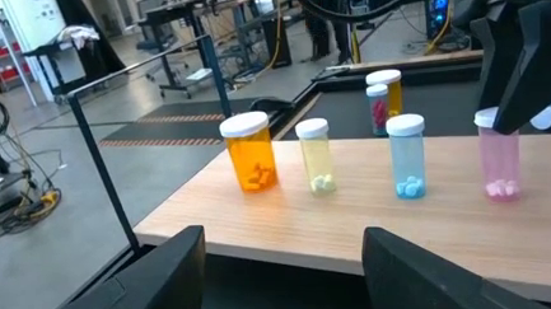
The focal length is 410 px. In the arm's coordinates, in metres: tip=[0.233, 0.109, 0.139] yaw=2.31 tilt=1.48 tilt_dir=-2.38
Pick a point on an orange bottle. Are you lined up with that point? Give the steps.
Orange bottle: at (251, 149)
Spot straight below the gripper: below the picture
Gap right in the picture ≈ -0.027 m
Gap up in the picture ≈ 0.259 m
Picture right, in the arm's axes = (cos(yaw), sin(yaw)) = (cos(2.31), sin(2.31)) = (-0.674, 0.739)
Picture up, in the arm's axes = (-sin(yaw), cos(yaw)) = (-0.739, -0.674)
Move = gap right × picture right + gap up × picture up = -0.027 × (-0.674, 0.739) + 0.259 × (-0.739, -0.674) = (-0.173, -0.195) m
New position = tip + move = (0.233, 0.109) + (-0.173, -0.195) = (0.060, -0.086) m
Distance to move = √((-0.173)² + (-0.195)²) = 0.261 m
Lined up (within 0.02 m)? 0.261 ≥ 0.02, so no
